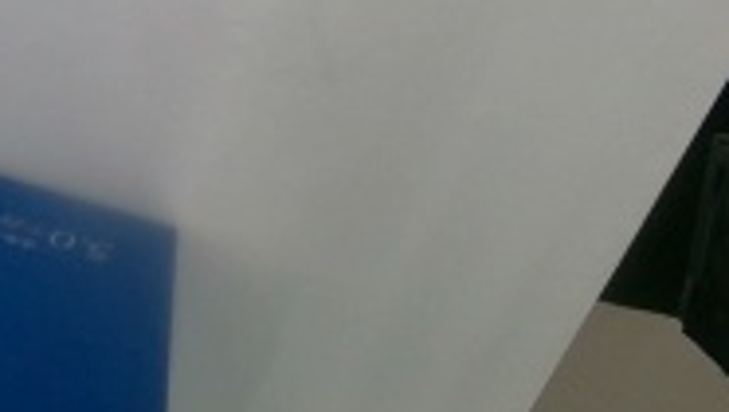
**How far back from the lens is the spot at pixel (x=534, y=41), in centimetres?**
approximately 27.4 cm

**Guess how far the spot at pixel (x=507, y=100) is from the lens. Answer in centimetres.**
approximately 28.0 cm

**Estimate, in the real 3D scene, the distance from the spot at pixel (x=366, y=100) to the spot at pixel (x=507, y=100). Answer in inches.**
approximately 1.8 in

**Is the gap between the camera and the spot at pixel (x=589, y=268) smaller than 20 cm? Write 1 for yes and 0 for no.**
0

